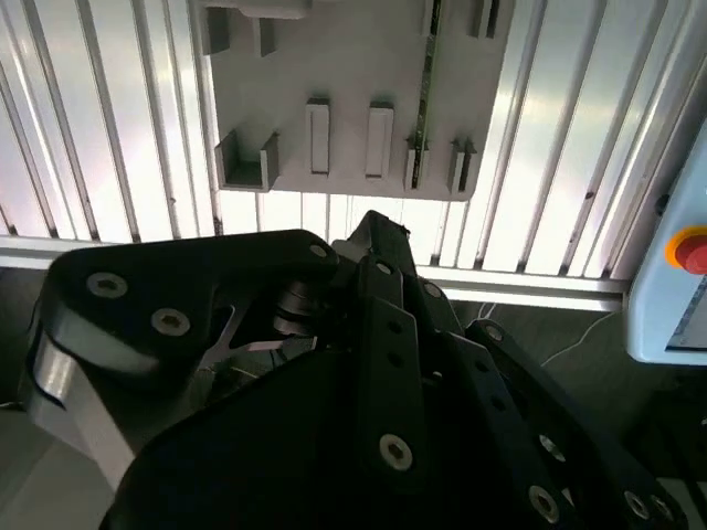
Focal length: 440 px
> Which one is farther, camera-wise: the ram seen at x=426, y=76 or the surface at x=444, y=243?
The surface at x=444, y=243.
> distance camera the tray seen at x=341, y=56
12.2 inches.
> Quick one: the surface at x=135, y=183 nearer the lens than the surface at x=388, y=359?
No.
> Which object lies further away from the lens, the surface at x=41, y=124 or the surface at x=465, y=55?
The surface at x=41, y=124.
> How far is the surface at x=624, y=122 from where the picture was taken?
13.0 inches.
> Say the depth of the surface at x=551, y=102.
12.8 inches.
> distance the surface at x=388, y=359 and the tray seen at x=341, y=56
11.0 inches.
